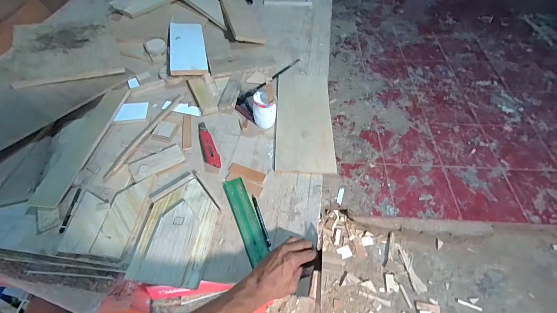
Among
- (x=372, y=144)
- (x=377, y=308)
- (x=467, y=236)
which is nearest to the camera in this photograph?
(x=377, y=308)

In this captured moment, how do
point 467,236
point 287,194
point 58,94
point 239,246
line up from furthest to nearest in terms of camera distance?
1. point 467,236
2. point 58,94
3. point 287,194
4. point 239,246

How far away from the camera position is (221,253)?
55.7 centimetres

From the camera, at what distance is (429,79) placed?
1805 millimetres

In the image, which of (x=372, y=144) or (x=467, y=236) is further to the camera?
(x=372, y=144)

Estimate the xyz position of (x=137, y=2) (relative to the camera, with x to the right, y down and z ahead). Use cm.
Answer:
(-56.0, -61.3, 103.4)

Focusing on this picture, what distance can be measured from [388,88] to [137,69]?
151.9 centimetres

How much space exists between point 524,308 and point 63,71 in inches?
76.43

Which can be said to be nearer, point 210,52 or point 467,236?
point 210,52

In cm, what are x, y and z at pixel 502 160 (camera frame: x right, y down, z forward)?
(123.8, 2.0, 143.4)

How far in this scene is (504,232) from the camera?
48.16 inches

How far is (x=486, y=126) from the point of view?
155.3cm

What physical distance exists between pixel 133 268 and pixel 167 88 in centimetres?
54.2

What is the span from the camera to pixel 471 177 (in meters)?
1.352

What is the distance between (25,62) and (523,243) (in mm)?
2059

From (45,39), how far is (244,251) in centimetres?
92.2

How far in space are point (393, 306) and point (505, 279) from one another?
1.794 ft

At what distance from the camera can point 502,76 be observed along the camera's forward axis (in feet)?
6.037

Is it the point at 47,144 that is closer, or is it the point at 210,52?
the point at 47,144

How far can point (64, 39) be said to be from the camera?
846 mm

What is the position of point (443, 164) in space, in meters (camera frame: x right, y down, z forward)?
(0.888, 0.044, 1.398)

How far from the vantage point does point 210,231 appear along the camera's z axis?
568mm

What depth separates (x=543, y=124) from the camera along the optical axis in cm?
158.7
